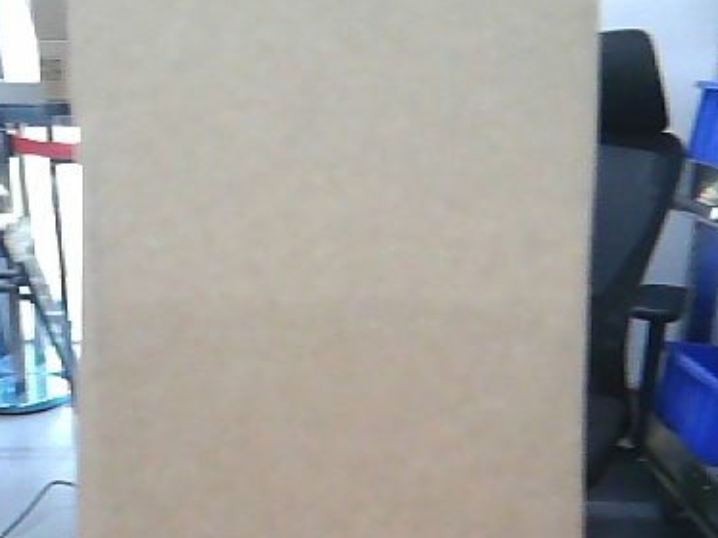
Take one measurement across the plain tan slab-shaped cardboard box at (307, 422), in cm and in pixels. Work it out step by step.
Actual size ~ 4.4 cm
Opposite edges: (81, 422), (578, 422)
Apparent size = 578 - 81 = 497 px
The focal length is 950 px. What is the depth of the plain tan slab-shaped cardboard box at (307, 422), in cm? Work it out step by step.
Distance = focal length * actual size / apparent size = 950 * 4.4 / 497 = 8.4 cm
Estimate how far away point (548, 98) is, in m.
0.084
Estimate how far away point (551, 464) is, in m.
0.085
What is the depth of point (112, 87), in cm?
8.3
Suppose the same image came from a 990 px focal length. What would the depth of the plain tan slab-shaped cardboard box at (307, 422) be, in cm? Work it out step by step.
Distance = focal length * actual size / apparent size = 990 * 4.4 / 497 = 8.8 cm
